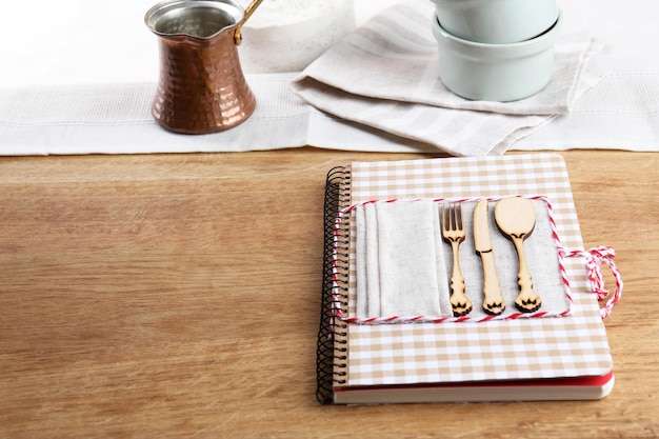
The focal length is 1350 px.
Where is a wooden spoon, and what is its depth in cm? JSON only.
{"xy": [518, 233], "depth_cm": 85.8}
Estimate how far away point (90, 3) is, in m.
1.279
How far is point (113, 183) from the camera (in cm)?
97.9
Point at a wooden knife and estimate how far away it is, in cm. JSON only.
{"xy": [486, 260], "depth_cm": 84.3}
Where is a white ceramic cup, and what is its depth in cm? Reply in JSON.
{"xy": [496, 65], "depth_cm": 98.6}
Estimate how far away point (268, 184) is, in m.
0.967
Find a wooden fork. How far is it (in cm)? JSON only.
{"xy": [455, 241], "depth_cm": 86.0}
